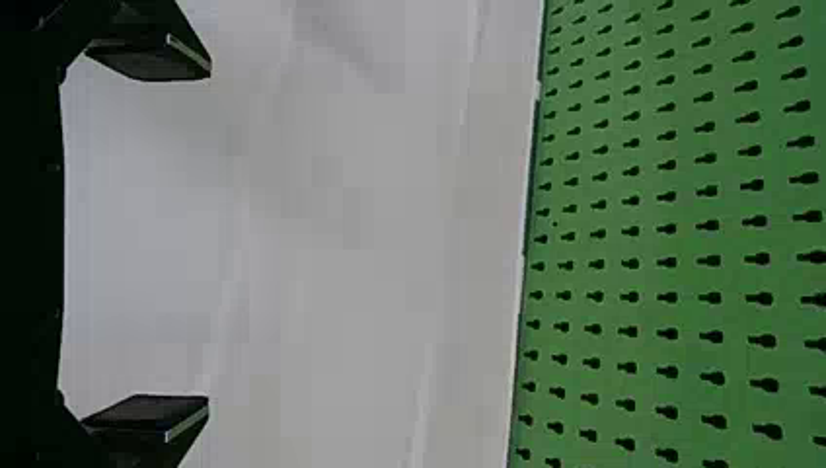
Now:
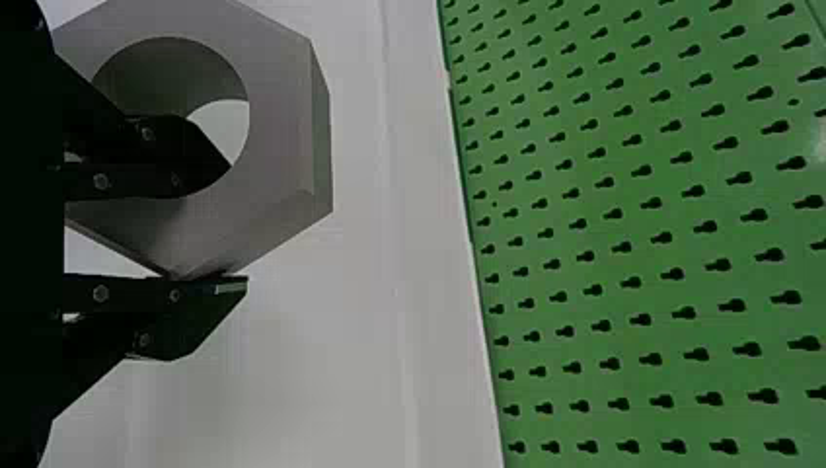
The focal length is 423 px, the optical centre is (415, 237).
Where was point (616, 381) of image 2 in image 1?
[628, 422]
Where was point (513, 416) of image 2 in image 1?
[526, 424]
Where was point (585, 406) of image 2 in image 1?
[593, 436]
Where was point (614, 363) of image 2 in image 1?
[631, 405]
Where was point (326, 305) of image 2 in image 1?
[369, 297]
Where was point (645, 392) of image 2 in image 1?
[653, 441]
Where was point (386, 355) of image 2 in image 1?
[414, 348]
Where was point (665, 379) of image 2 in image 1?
[676, 434]
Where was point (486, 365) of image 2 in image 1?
[511, 373]
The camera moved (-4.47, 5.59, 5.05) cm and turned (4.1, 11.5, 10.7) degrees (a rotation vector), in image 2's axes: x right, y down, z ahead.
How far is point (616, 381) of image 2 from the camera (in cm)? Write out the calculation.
Same point in image 1: (628, 422)
Lens distortion: small
Corrected for the turn = (628, 422) rotated by (-4.1, -11.5, -10.7) degrees = (566, 408)
Shift in x = 566 - 616 = -50 px
Pixels from centre = 566 - 415 = 151 px
Depth = (focal length · move right - pixels from centre · move ahead) / shift = (423 · (-4.47) - 151 · 5.05) / (-50) = (-1890.81 - 762.55) / (-50) = -2653.36 / (-50) = 53.1 cm
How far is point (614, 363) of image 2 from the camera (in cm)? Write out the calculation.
Same point in image 1: (631, 405)
Lens distortion: small
Corrected for the turn = (631, 405) rotated by (-4.1, -11.5, -10.7) degrees = (565, 392)
Shift in x = 565 - 614 = -49 px
Pixels from centre = 565 - 415 = 150 px
Depth = (focal length · move right - pixels from centre · move ahead) / shift = (423 · (-4.47) - 150 · 5.05) / (-49) = (-1890.81 - 757.5) / (-49) = -2648.31 / (-49) = 54.0 cm
